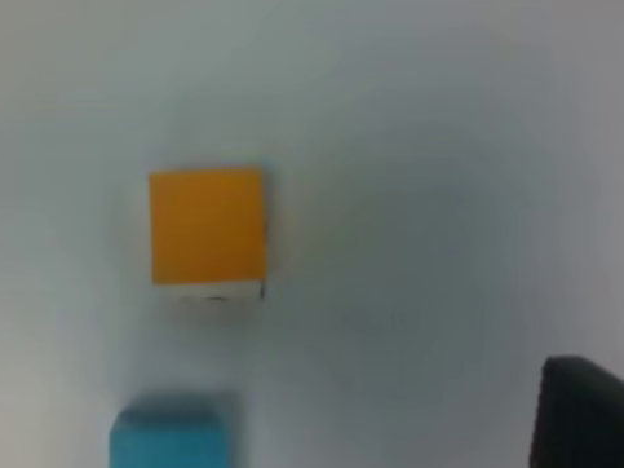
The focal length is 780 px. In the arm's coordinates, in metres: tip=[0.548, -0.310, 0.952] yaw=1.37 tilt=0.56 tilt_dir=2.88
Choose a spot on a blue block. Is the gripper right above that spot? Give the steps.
Blue block: at (169, 464)
Going straight down, the gripper lands at: (195, 359)
Gap right in the image ≈ -0.009 m
Gap up in the image ≈ -0.034 m
Image right, in the arm's axes = (cos(yaw), sin(yaw)) = (cos(1.37), sin(1.37)) = (0.199, 0.980)
Image up, in the arm's axes = (-sin(yaw), cos(yaw)) = (-0.980, 0.199)
Move = gap right × image right + gap up × image up = -0.009 × (0.199, 0.980) + (-0.034) × (-0.980, 0.199) = (0.032, -0.016) m
Goal = tip + move = (0.548, -0.310) + (0.032, -0.016) = (0.580, -0.326) m
Distance to move = √(0.032² + (-0.016)²) = 0.036 m
Lined up (within 0.02 m)? 0.036 ≥ 0.02, so no
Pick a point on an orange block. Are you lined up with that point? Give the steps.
Orange block: at (206, 226)
Going straight down, the gripper lands at: (195, 359)
Gap right in the image ≈ 0.003 m
Gap up in the image ≈ 0.047 m
Image right, in the arm's axes = (cos(yaw), sin(yaw)) = (cos(1.37), sin(1.37)) = (0.199, 0.980)
Image up, in the arm's axes = (-sin(yaw), cos(yaw)) = (-0.980, 0.199)
Move = gap right × image right + gap up × image up = 0.003 × (0.199, 0.980) + 0.047 × (-0.980, 0.199) = (-0.045, 0.012) m
Goal = tip + move = (0.548, -0.310) + (-0.045, 0.012) = (0.503, -0.298) m
Distance to move = √((-0.045)² + 0.012²) = 0.047 m
Lined up (within 0.02 m)? 0.047 ≥ 0.02, so no
